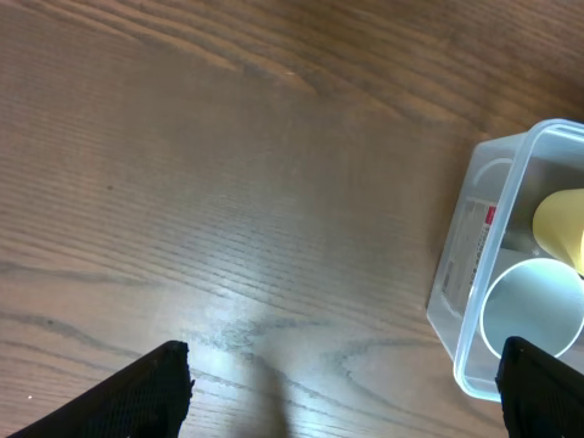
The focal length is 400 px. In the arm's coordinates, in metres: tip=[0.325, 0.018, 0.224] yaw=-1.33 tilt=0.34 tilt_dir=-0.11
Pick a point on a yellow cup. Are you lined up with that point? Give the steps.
Yellow cup: pixel (577, 225)
Going straight down, the gripper lands at: (300, 220)
Error right in the picture: about 0.187 m
Error up in the picture: about 0.007 m
Picture right, in the arm's axes = (cos(yaw), sin(yaw)) = (cos(-1.33), sin(-1.33)) = (0.238, -0.971)
Picture up, in the arm's axes = (-sin(yaw), cos(yaw)) = (0.971, 0.238)
Move = error right * picture right + error up * picture up = 0.187 * (0.238, -0.971) + 0.007 * (0.971, 0.238) = (0.051, -0.180) m
Target = tip + move = (0.325, 0.018) + (0.051, -0.180) = (0.376, -0.162) m
Distance to move = sqrt(0.051^2 + (-0.180)^2) = 0.187 m
Lined up (within 0.02 m)? 0.187 >= 0.02, so no
